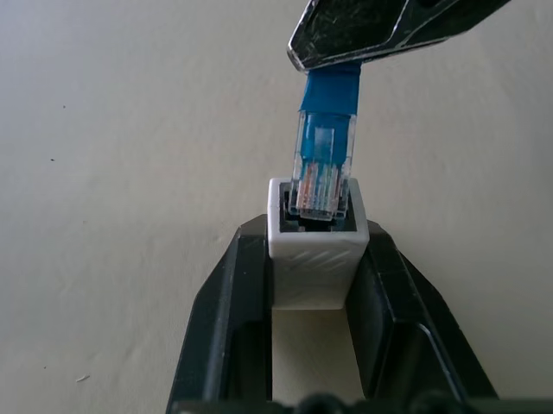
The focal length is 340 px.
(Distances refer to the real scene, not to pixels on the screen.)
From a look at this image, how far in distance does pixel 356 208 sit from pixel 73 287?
0.080m

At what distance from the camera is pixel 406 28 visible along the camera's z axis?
6.4 centimetres

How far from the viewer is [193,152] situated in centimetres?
12.0

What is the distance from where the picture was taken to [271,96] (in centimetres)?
13.5

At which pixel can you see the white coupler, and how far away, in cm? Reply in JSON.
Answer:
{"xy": [316, 259], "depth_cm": 7.3}

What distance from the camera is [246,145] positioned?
0.121 meters

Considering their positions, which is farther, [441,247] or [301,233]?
[441,247]

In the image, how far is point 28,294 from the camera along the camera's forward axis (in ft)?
0.307

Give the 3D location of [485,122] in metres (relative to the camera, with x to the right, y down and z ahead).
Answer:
(0.077, -0.032, 0.125)

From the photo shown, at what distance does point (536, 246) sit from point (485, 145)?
0.040m

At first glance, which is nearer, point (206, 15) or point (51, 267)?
point (51, 267)

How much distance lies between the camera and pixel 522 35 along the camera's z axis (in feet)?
0.499

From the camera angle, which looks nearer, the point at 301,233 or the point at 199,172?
the point at 301,233

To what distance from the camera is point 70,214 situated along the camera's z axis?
0.107 meters

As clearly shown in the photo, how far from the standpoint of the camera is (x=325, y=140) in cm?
6.9

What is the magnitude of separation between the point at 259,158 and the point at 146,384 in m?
0.075

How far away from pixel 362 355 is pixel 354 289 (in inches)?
0.56

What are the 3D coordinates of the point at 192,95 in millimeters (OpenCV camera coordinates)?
(-34, -46, 137)
